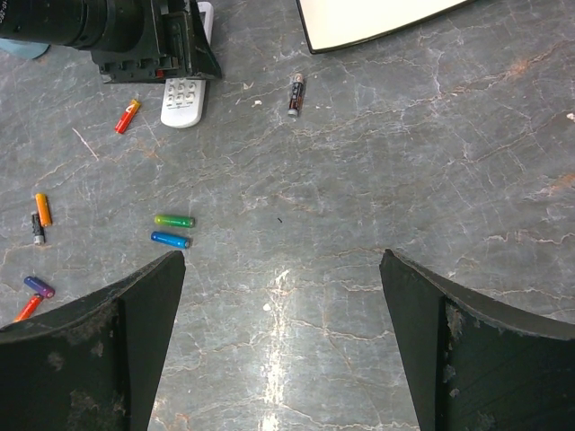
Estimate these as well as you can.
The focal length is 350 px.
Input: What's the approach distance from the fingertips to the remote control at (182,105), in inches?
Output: 9.4in.
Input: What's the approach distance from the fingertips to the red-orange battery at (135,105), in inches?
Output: 10.9in.
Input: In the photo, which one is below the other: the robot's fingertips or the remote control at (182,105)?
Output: The robot's fingertips.
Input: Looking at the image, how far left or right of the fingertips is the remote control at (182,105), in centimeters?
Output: 10.1cm left.
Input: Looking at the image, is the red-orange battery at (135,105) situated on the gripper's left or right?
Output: Left.
